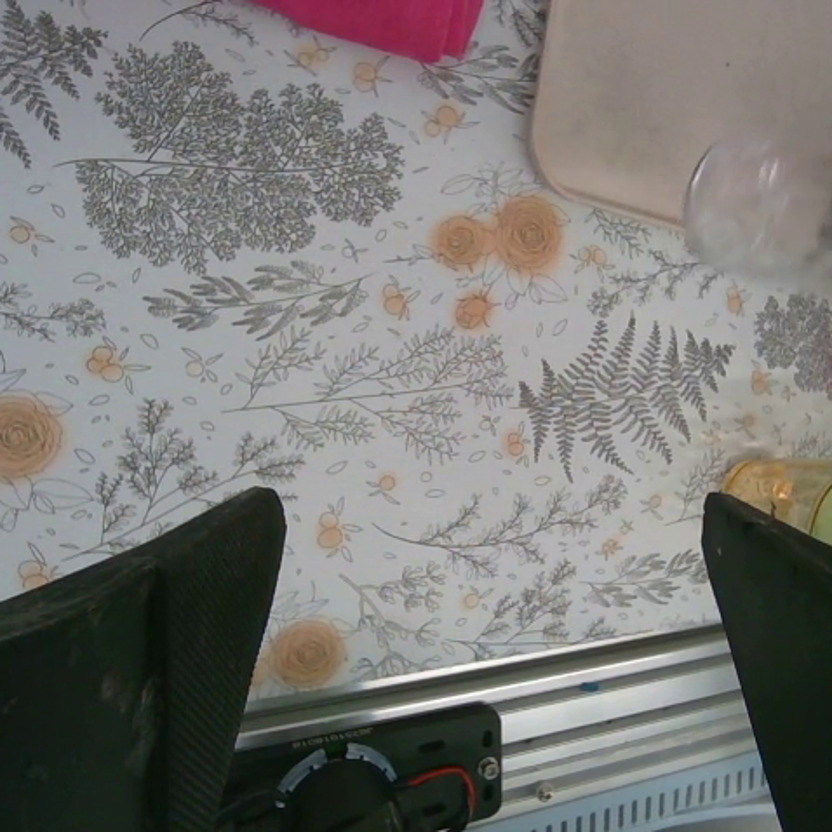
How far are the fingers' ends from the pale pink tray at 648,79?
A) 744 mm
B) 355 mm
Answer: B) 355 mm
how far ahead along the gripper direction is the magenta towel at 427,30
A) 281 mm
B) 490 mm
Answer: A) 281 mm
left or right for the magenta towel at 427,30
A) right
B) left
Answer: B) left
